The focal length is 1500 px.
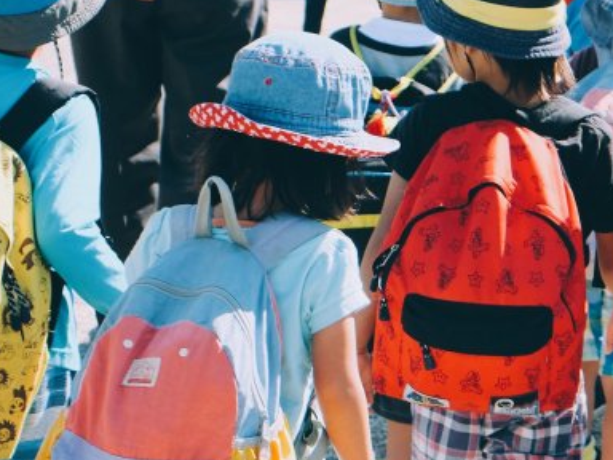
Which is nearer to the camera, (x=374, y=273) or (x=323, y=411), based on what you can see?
(x=323, y=411)

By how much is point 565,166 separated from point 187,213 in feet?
2.78

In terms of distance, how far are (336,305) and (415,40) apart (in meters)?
1.64

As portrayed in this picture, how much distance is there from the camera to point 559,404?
309 centimetres

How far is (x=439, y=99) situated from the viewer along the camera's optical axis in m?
3.23

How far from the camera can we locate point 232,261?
2.54 metres

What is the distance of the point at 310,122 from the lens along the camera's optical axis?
2.69m

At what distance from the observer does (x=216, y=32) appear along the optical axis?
5.05 metres

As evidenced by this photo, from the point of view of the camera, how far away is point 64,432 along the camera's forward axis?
255cm

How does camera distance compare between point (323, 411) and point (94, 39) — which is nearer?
point (323, 411)

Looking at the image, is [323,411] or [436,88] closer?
[323,411]

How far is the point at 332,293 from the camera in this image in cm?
262

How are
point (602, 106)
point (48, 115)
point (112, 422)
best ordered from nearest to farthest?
point (112, 422), point (48, 115), point (602, 106)

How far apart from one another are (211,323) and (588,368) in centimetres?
175

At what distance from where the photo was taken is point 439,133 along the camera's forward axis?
3184 millimetres

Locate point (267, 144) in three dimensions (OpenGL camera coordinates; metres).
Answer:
(-0.07, 0.15, -2.70)

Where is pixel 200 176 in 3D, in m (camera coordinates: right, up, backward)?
(-0.20, 0.10, -2.82)

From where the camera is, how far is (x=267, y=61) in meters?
2.70

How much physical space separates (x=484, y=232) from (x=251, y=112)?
1.84 ft

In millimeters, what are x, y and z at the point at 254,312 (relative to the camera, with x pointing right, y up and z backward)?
(-87, -138, -2515)

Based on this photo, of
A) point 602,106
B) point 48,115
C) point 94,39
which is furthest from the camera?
point 94,39

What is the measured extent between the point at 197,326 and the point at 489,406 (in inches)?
33.0

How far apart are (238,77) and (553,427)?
104cm
